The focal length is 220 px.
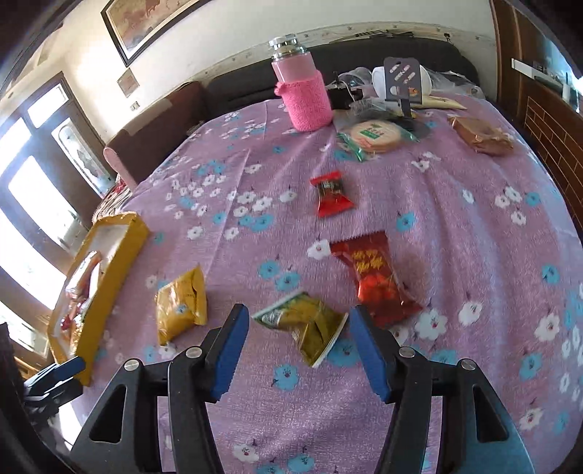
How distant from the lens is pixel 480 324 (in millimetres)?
120

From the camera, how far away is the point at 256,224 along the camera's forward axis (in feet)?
0.838

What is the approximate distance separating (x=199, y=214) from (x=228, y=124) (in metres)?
0.384

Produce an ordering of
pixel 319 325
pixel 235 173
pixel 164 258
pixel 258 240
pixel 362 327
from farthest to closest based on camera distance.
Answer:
pixel 235 173 → pixel 164 258 → pixel 258 240 → pixel 319 325 → pixel 362 327

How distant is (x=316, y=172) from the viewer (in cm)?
27.2

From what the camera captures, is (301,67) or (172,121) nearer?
(301,67)

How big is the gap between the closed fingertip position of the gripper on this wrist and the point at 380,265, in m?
0.068

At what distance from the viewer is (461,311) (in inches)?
5.19

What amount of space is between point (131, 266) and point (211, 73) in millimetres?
1838

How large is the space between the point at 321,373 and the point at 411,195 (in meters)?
0.190

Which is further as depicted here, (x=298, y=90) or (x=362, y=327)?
(x=298, y=90)

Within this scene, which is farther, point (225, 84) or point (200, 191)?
point (225, 84)

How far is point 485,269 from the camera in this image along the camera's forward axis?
0.139 meters

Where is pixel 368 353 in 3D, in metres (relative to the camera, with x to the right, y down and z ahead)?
(0.030, 0.043, 0.083)

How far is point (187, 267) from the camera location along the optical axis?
0.252 meters

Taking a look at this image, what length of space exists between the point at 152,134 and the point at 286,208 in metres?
1.477

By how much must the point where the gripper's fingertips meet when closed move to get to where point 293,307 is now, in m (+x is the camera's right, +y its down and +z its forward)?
(-0.004, 0.002, 0.022)

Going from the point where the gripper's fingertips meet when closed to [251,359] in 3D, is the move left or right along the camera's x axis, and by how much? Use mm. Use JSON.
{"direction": "left", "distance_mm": 38}

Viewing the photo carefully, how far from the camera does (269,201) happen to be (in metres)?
0.269

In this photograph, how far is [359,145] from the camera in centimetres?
27.4

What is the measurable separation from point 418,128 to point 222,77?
1612 mm

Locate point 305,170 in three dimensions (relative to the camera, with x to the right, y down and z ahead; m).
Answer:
(0.010, -0.106, 0.282)

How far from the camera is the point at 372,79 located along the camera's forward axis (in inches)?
13.99

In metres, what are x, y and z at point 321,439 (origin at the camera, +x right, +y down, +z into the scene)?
(0.017, 0.131, 0.115)

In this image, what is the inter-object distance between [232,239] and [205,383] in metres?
0.205

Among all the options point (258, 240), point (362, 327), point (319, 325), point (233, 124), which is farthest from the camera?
point (233, 124)

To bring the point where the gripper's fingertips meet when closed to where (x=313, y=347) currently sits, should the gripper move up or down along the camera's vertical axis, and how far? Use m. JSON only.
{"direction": "down", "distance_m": 0.027}
